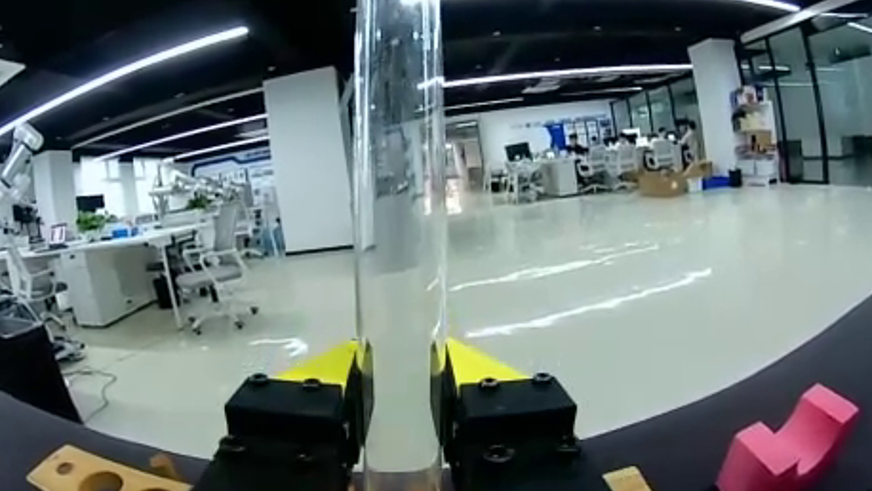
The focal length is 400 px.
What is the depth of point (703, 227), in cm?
336.4
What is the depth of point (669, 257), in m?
2.82
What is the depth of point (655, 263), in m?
2.78
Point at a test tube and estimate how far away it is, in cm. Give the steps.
Position in the image: (396, 40)
Endpoints: (356, 250), (444, 250)
Size in pixels = 444 - 356 = 88 px
Real size: about 2.1 cm
Depth = focal length * real size / size in pixels = 400 * 2.1 / 88 = 9.5 cm
